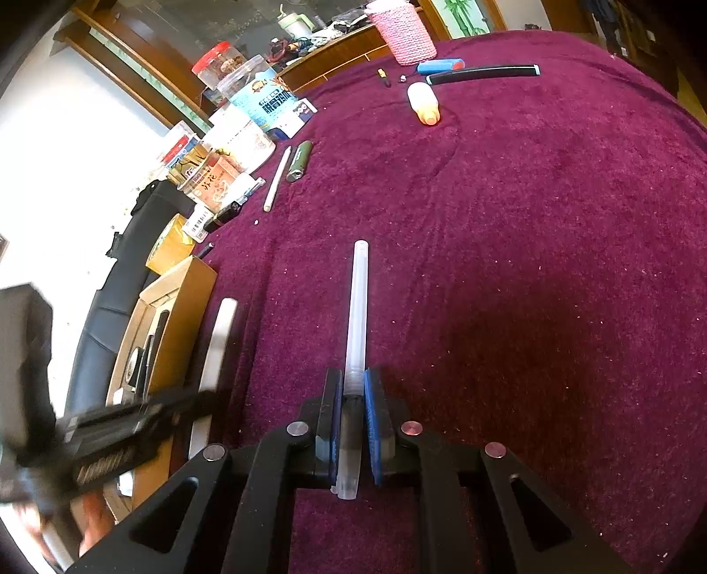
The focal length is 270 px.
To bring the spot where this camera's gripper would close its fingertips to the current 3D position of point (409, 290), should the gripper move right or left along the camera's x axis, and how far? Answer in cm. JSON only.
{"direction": "right", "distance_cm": 3.0}

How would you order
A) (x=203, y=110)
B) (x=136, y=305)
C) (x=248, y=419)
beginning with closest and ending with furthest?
(x=248, y=419) < (x=136, y=305) < (x=203, y=110)

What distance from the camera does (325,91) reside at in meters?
0.44

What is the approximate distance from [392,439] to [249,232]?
264 mm

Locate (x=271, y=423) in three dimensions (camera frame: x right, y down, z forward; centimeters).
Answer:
(-4.6, 7.1, 14.5)

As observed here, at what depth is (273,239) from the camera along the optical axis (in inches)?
9.35

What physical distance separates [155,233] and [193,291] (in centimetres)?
121.6

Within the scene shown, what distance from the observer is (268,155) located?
37.8 centimetres

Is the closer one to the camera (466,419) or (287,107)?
(466,419)

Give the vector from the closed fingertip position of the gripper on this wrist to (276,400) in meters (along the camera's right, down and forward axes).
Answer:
(-0.045, 0.021, 0.022)

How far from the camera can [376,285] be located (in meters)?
0.15

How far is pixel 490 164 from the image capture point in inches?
5.78

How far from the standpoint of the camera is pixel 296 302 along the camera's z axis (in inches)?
7.12

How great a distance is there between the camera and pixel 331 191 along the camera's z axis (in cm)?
22.4

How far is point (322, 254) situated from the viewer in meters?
0.19

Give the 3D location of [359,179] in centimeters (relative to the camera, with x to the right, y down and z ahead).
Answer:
(0.8, -10.5, 21.1)

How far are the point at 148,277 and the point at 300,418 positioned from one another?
1325 mm

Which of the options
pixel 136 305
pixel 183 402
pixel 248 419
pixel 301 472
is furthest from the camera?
pixel 136 305

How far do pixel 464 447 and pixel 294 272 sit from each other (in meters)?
0.16

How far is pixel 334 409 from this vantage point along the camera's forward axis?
8.9 cm

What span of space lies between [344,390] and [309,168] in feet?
0.81

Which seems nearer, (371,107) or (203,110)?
(371,107)

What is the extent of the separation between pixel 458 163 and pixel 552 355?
143 mm

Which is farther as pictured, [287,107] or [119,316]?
[119,316]

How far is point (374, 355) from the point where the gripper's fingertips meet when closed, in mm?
16

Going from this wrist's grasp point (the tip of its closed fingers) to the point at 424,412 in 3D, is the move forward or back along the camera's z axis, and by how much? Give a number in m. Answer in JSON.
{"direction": "back", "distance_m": 0.022}

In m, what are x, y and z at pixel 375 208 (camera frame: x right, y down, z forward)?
(0.018, -0.068, 0.184)
